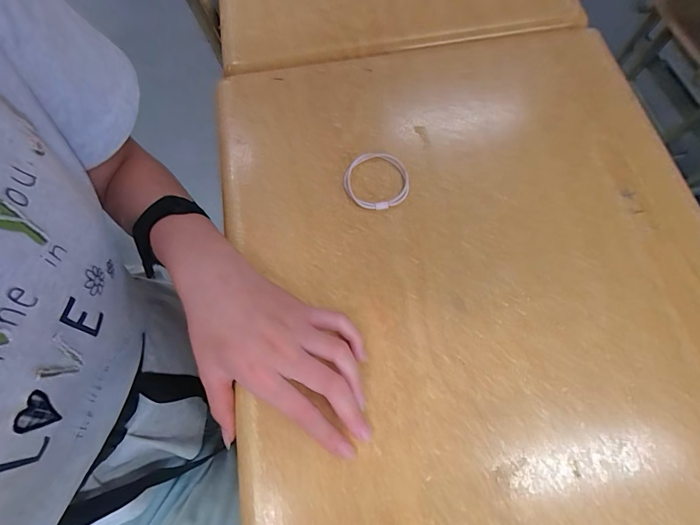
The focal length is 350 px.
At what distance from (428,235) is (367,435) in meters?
0.16

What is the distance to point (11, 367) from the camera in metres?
0.18

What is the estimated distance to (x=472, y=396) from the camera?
0.24 m

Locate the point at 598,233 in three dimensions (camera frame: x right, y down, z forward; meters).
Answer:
(0.208, -0.024, 0.290)

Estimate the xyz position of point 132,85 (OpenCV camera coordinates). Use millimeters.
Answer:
(-184, -149, 292)

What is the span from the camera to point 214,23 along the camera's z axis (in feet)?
1.38

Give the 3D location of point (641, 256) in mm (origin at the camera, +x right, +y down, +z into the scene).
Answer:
(237, -5, 282)

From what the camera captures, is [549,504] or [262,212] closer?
[549,504]

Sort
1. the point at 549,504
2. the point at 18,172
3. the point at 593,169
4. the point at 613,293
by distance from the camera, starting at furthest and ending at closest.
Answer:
the point at 593,169 → the point at 613,293 → the point at 549,504 → the point at 18,172

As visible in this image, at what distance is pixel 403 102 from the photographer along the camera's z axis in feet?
1.08

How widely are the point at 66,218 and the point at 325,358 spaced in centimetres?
18.3

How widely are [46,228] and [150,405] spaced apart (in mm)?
214

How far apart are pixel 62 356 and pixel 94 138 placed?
16.5 centimetres

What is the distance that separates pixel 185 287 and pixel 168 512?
300mm

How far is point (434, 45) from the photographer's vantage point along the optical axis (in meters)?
0.37

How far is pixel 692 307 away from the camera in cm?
26.5

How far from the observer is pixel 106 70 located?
263 millimetres

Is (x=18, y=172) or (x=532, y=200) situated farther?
(x=532, y=200)

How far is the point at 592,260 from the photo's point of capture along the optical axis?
0.922 ft

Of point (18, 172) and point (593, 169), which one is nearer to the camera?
point (18, 172)

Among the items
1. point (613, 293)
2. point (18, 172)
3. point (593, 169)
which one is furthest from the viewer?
point (593, 169)

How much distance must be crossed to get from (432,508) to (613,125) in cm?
35.7

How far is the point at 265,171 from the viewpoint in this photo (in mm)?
307
